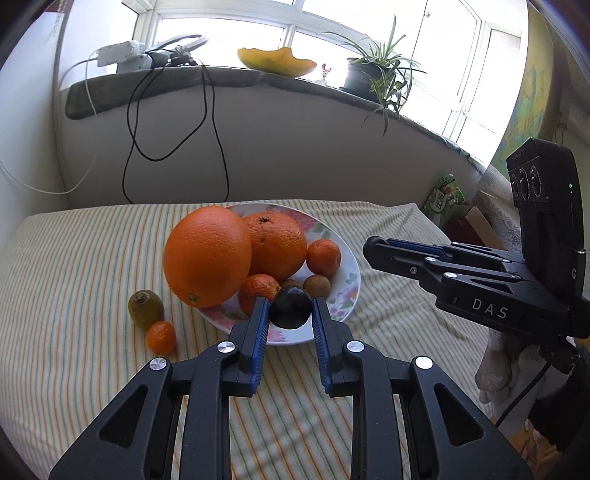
Tell me which of the green kiwi located at column 146, row 308 and the dark plum located at column 290, row 314 is more distant from the lens.
the green kiwi

At what distance from the camera does the floral plate located at column 353, row 284 appear?
21.5cm

delta depth the yellow dish located at column 277, row 61 vs the tiny mandarin located at column 161, row 336?
19.7cm

The spot at column 406, row 186 to the dark plum located at column 290, row 314, how far?
74.9cm

Say the depth of the spot at column 394, row 250.
14.6cm

Now find how far the tiny mandarin located at column 161, row 336 is from the floral plate located at column 353, row 284.
17.9cm

